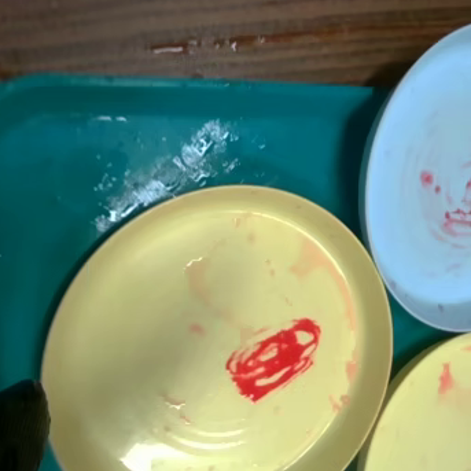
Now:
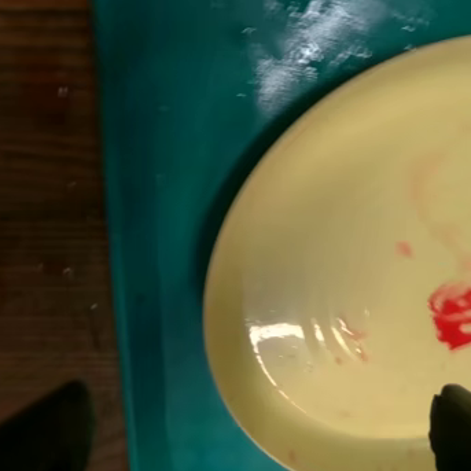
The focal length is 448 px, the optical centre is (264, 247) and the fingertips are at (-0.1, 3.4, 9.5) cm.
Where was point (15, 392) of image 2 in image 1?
out of view
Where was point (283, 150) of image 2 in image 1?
[91, 273]
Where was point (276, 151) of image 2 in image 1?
[85, 271]
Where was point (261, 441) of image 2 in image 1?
out of view
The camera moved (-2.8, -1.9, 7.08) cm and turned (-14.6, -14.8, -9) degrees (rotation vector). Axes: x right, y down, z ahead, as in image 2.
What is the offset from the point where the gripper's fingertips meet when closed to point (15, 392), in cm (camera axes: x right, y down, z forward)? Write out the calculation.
Same point in image 1: out of view, so can't triangulate
Depth by eye ≈ 18.3 cm
Right of the camera ≈ -10.3 cm
Down from the camera ≈ 6.0 cm
Offset = (right, down, depth) − fingertips = (-10.3, 6.0, 18.3) − (-0.1, 3.4, 9.5) = (-10.2, 2.6, 8.8) cm
Between the fingers? no
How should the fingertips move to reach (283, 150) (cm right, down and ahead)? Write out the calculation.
Same point in image 1: (91, 273)
Lens distortion: small
Without the rotation = (91, 273) rotated by (14.6, 14.8, 9) degrees = (219, 142)
Shift in x = 219 − 283 = -64 px
Pixels from centre = 219 − 264 = -45 px
Depth = (focal length × move right − pixels from centre × move ahead) ÷ shift = (448 × (-2.8) − (-45) × 7.08) ÷ (-64) = (-1254.4 − (-318.6)) ÷ (-64) = -935.8 ÷ (-64) = 14.6 cm
Right of the camera = (x − centre x) × depth ÷ focal length = (283 − 264) × 14.6 ÷ 448 = 0.6 cm
Down from the camera = (y − centre y) × depth ÷ focal length = (150 − 247) × 14.6 ÷ 448 = -3.2 cm
Offset = (right, down, depth) − fingertips = (0.6, -3.2, 14.6) − (-0.1, 3.4, 9.5) = (0.7, -6.6, 5.1) cm
Between the fingers? no
